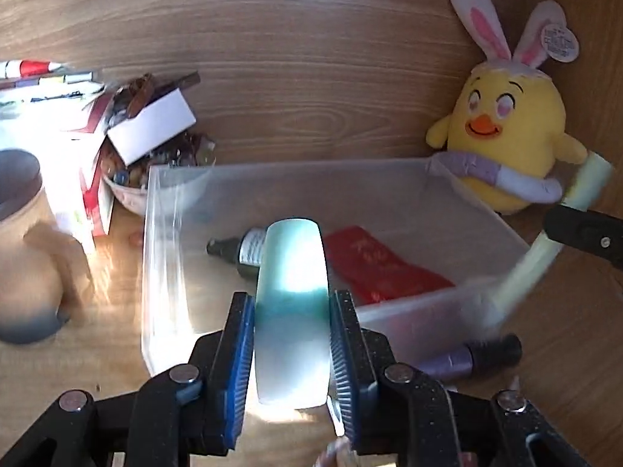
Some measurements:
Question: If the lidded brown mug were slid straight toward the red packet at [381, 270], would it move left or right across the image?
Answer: right

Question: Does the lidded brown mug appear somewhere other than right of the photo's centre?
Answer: yes

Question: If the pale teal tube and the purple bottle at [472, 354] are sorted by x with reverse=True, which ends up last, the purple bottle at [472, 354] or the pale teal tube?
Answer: the pale teal tube

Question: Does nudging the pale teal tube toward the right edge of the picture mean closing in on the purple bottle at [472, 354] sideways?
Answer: yes

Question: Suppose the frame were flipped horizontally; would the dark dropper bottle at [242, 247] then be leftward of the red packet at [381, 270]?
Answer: no

